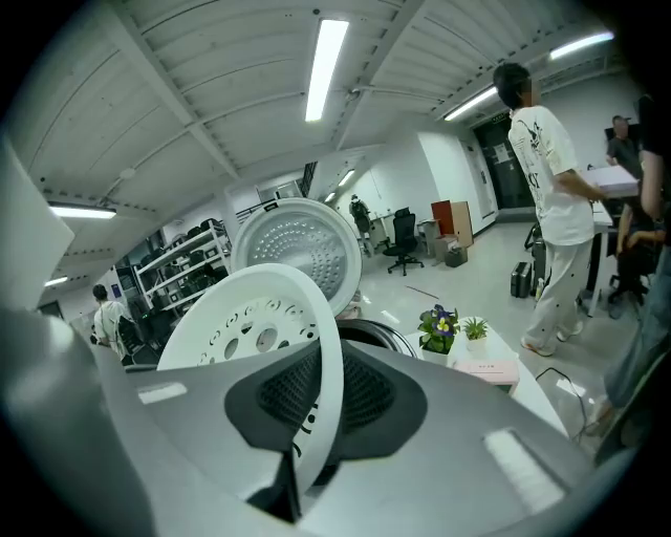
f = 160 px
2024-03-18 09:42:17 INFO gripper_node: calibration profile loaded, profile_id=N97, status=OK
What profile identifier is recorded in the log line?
N97

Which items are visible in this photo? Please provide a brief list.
White perforated discs, potted plants, shelves, office chair, people, ceiling lights

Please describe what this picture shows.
A gripper holds a white perforated disc in a bright indoor workspace, with potted plants on a white surface and several people in the background.

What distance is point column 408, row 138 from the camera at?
approximately 2.42m

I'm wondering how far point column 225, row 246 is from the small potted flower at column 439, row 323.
approximately 3.10m

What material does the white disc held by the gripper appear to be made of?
It appears to be made of plastic.

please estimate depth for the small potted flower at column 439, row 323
approximately 0.28m

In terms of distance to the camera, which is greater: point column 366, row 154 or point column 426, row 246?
point column 366, row 154

